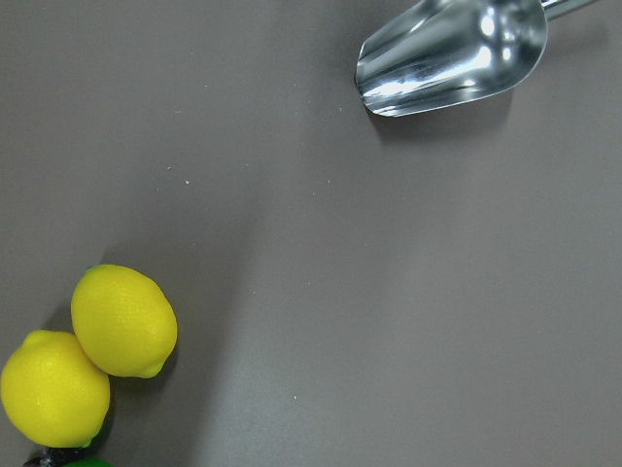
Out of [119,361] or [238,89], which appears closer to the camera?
[119,361]

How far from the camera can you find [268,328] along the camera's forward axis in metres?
0.379

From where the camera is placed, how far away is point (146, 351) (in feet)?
1.055

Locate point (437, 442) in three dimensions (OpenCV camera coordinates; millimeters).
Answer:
(107, 178, 381)

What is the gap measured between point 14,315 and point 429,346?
34.8 centimetres

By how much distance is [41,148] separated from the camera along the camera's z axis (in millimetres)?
377

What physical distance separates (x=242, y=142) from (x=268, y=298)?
0.441 ft

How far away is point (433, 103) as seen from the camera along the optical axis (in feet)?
1.206

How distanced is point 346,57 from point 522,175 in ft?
0.606

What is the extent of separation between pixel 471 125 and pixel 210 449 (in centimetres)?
35.4

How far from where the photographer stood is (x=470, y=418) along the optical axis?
383 millimetres

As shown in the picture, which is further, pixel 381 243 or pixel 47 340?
pixel 381 243

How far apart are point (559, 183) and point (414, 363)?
202 millimetres

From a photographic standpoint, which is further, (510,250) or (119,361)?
(510,250)

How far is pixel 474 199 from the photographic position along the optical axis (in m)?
0.390

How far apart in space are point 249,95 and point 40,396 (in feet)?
0.909

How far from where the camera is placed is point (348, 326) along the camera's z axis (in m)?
0.382

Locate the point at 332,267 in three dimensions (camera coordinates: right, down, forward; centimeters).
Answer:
(1.8, 3.0, 38.4)

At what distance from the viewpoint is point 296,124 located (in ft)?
1.269

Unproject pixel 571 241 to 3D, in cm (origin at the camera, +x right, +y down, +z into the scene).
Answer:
(22.7, 0.9, 39.2)

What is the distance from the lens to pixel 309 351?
38.0 cm
